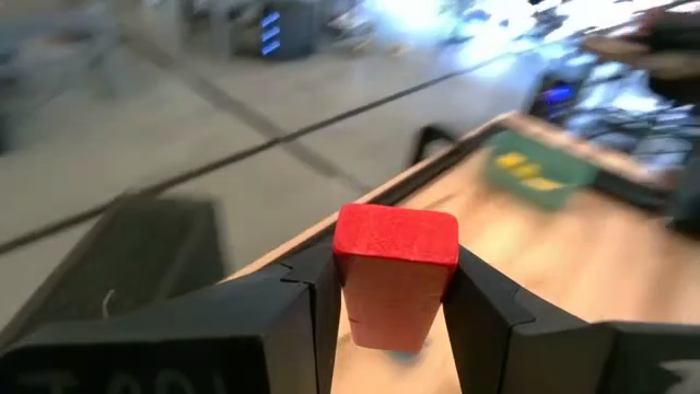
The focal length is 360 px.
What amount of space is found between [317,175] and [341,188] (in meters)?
0.18

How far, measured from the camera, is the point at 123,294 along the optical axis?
2.213 ft

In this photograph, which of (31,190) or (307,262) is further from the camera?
(31,190)

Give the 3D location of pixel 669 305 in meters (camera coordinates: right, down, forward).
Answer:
(0.395, 0.131, 0.438)

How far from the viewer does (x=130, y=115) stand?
94.34 inches

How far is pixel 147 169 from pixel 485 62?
12.358 ft

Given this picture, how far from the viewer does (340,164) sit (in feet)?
7.13

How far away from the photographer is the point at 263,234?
64.50 inches

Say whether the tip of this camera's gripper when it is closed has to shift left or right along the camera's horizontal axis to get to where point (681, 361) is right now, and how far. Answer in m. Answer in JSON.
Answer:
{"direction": "right", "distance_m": 0.023}

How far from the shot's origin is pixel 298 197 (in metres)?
1.88

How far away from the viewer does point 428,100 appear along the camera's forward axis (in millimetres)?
3123

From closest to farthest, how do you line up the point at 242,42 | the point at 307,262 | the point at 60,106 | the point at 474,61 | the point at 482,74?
the point at 307,262, the point at 60,106, the point at 242,42, the point at 482,74, the point at 474,61

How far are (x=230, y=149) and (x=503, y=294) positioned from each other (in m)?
2.29

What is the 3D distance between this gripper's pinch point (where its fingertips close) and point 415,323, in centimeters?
2.8

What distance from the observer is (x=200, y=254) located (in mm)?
824

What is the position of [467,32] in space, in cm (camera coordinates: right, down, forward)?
(146.0, -215.7, 450.8)

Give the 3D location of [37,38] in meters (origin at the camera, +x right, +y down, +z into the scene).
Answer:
(-2.071, -1.062, 2.304)

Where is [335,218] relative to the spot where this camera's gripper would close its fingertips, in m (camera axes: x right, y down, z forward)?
(-0.035, 0.005, 0.379)

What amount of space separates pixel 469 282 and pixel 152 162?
2.27 m

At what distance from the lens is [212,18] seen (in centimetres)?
320.2

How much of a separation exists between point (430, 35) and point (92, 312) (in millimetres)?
4952

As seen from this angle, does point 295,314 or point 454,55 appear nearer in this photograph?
point 295,314

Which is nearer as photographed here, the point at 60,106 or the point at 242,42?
the point at 60,106

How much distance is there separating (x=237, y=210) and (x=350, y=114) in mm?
1343

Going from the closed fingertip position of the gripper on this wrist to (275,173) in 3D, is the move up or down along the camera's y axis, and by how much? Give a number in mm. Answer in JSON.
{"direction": "up", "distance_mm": 176}

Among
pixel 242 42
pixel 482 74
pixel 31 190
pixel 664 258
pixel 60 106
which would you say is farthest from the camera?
pixel 482 74

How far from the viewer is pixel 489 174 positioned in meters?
0.60
